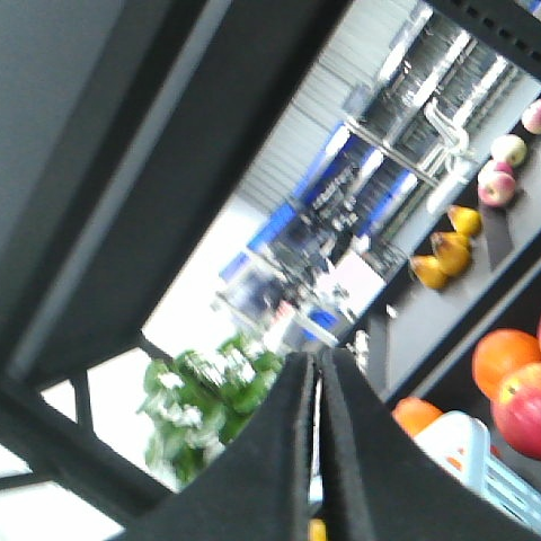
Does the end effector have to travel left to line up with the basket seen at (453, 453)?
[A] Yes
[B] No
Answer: [B] No
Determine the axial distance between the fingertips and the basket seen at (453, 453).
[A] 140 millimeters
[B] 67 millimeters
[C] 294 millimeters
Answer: [C] 294 millimeters
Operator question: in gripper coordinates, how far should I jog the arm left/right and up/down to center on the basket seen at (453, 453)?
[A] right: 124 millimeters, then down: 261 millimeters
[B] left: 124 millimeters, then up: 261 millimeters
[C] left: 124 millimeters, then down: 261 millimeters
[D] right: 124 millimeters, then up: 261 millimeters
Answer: [A] right: 124 millimeters, then down: 261 millimeters
